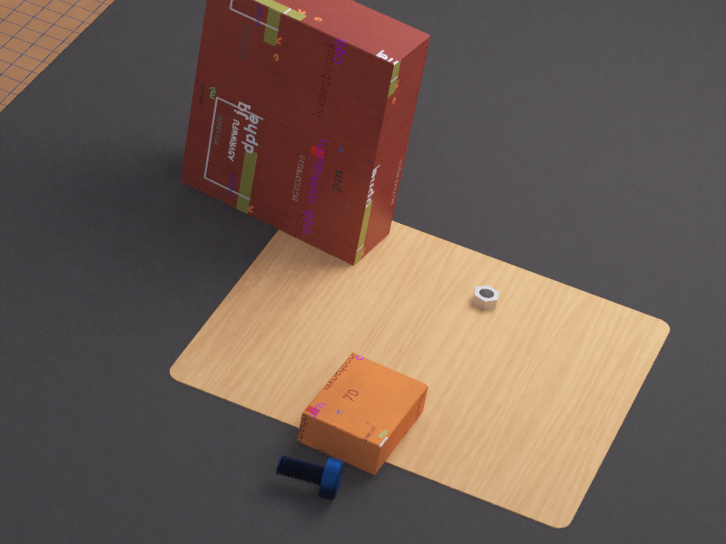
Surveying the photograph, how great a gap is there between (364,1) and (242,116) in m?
0.390

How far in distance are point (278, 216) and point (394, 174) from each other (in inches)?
4.12

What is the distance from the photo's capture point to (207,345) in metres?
2.001

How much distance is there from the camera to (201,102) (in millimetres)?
2114

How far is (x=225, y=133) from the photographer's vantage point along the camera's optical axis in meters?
2.116

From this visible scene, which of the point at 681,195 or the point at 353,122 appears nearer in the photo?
the point at 353,122

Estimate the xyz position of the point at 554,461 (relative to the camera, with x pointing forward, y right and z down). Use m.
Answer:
(1.959, 0.146, 0.144)

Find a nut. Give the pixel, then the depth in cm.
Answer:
[485, 297], 210.7 cm

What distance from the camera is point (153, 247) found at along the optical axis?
82.37 inches

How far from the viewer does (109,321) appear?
200.7 centimetres

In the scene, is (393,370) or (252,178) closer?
(393,370)

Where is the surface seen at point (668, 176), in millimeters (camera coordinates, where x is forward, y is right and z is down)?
(2297, 272, -85)

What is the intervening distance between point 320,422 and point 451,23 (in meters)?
0.651

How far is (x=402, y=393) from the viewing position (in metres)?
1.948

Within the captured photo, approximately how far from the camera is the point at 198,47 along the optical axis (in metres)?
2.340

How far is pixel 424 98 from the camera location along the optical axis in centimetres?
233.4

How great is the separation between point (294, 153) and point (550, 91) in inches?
14.79

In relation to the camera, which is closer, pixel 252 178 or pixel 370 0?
pixel 252 178
